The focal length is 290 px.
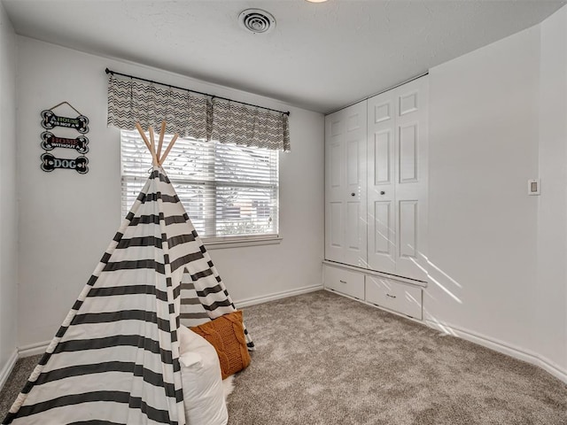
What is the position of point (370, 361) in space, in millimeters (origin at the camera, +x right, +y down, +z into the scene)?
(637, 1090, 2107)

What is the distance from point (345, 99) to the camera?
3.42 m

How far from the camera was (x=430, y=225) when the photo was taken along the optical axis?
271cm

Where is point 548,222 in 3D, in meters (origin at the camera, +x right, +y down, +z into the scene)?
(1.81, 0.07, 1.97)

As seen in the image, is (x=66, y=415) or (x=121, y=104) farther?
(x=121, y=104)

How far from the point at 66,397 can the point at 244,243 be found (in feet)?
6.51

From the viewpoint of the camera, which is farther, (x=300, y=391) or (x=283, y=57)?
(x=283, y=57)

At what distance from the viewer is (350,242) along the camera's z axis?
3.60 meters

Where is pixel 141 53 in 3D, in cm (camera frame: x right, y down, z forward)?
(-119, -133, 242)

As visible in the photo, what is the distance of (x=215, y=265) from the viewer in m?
3.06

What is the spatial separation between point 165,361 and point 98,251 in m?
1.47

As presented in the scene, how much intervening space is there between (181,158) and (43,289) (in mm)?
1544

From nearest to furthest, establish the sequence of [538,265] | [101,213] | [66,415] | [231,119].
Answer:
[66,415], [538,265], [101,213], [231,119]

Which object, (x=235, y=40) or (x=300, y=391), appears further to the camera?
(x=235, y=40)

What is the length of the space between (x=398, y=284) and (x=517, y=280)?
1045 millimetres

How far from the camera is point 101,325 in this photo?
156 centimetres

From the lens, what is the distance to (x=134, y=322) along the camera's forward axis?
1561 mm

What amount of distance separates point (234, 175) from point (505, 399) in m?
2.82

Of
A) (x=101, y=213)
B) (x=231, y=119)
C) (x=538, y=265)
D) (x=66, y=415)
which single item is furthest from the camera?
(x=231, y=119)

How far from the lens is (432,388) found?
1.79 meters

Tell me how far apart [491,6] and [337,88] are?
1.47 meters

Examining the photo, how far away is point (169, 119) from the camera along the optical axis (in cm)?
274

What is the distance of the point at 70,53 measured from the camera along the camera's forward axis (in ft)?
7.67
